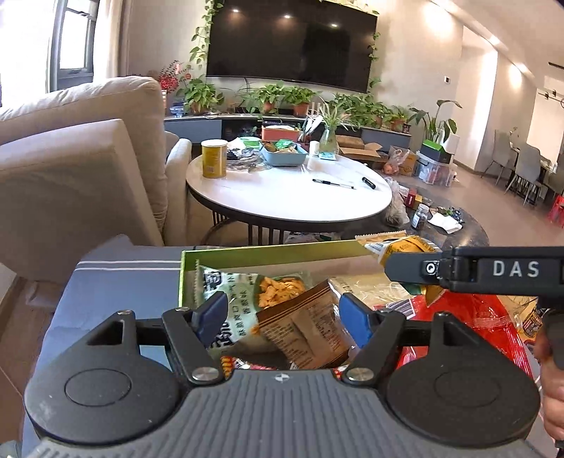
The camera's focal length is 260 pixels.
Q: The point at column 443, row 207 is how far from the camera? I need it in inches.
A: 40.9 inches.
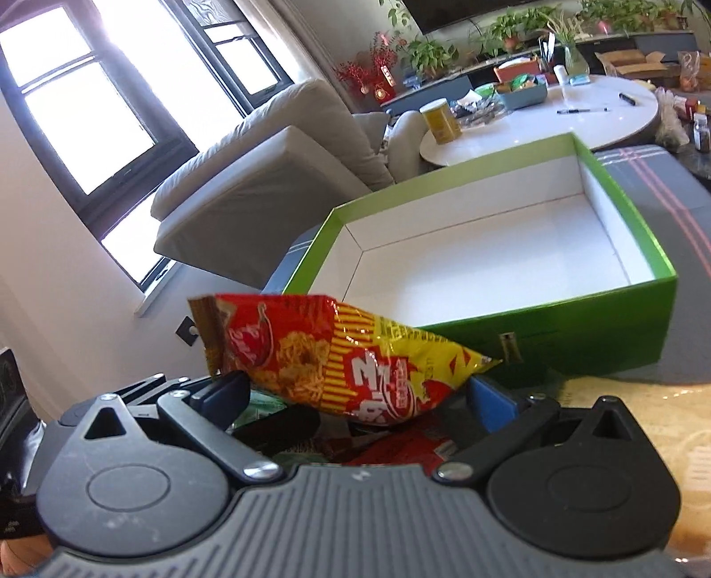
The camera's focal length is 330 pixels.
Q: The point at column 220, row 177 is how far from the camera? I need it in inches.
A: 23.5 inches.
